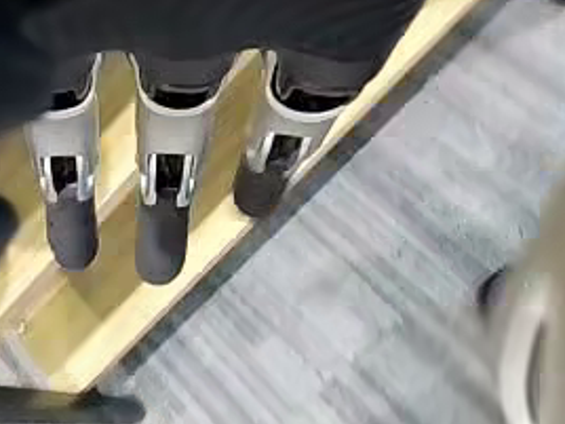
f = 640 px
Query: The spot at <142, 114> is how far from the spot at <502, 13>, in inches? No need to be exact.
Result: My estimate is 23 inches.
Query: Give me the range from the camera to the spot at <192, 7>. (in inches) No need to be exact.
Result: It's 3 inches away.
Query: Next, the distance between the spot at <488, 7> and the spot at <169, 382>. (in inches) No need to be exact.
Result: About 18 inches.
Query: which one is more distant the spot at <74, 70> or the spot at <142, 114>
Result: The spot at <142, 114> sits farther back.
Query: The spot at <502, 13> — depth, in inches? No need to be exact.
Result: About 26 inches.
